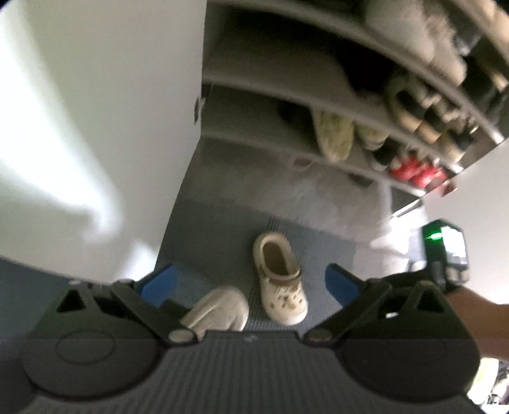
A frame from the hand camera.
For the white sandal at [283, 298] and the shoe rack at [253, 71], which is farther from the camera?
Comparing the white sandal at [283, 298] with the shoe rack at [253, 71], the object at greater depth is the white sandal.
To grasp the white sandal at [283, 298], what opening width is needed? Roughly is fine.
The span of the white sandal at [283, 298] from edge to edge is 11cm.
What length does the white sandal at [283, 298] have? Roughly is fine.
Taking its longest dimension, the white sandal at [283, 298] measures about 26cm.
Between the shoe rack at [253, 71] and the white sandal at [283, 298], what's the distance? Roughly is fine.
A straight line from the shoe rack at [253, 71] to the white sandal at [283, 298] would be 53cm long.
